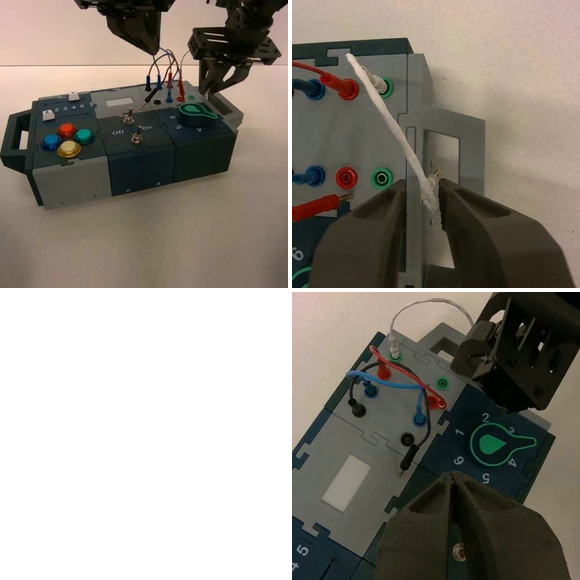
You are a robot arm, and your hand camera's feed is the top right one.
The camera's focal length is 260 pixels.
Roughly how far is the green-ringed socket at (388, 89) from the point at (376, 215) in the actual scene, in millimetres? Roughly is fine. 91 millimetres
Roughly how far is the point at (494, 132) from the point at (481, 94) in the actual scene, in millimetres? Roughly is fine. 36 millimetres
Roughly how far is the point at (542, 76) from the point at (378, 89) in the actual scene, in millimetres? Roughly is fine. 157 millimetres
Roughly how far is the point at (516, 64) from the point at (424, 268) in the actual scene, in millimetres? Roughly is fine. 186 millimetres
Would the point at (516, 64) be more than 100 millimetres from the camera in this shot? yes
